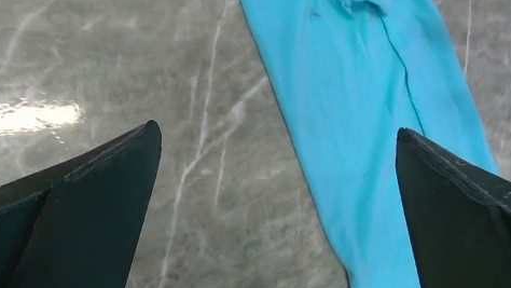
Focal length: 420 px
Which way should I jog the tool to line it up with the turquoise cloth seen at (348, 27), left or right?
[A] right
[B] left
[A] right
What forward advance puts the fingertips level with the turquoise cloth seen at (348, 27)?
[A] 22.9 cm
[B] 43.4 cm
[A] 22.9 cm
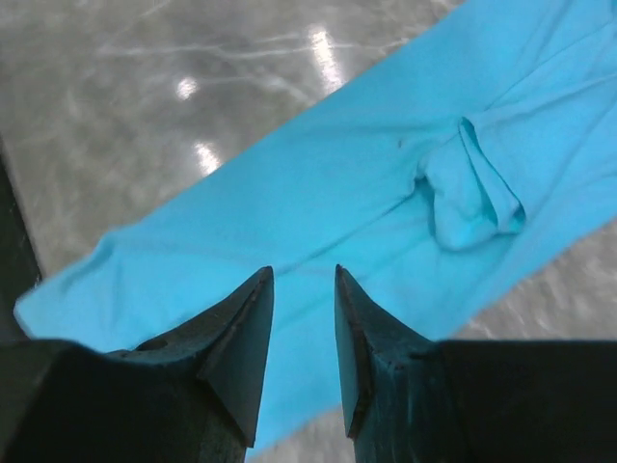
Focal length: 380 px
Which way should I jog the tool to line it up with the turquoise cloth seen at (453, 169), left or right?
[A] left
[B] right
[B] right
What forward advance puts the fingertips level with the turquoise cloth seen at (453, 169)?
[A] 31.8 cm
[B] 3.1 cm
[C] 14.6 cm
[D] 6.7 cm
[C] 14.6 cm
